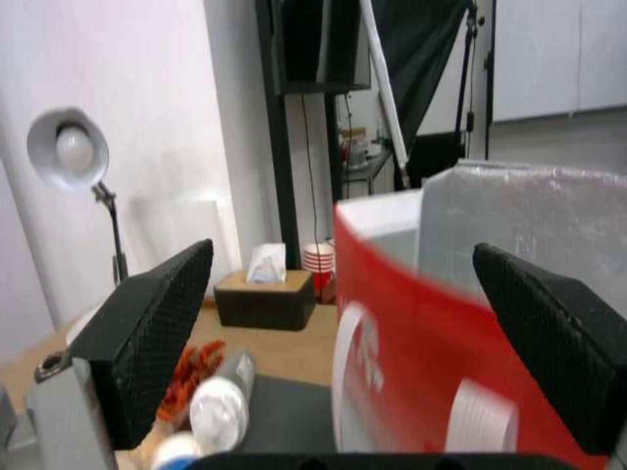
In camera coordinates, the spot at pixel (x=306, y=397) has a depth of twenty-one inches.
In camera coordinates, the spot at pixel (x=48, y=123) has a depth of twenty-two inches.
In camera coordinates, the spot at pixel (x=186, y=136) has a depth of thirty-two inches.
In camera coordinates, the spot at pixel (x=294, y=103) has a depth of forty-three inches.
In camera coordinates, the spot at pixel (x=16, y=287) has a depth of forty-three inches.
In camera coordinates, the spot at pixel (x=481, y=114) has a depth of ninety-one inches.
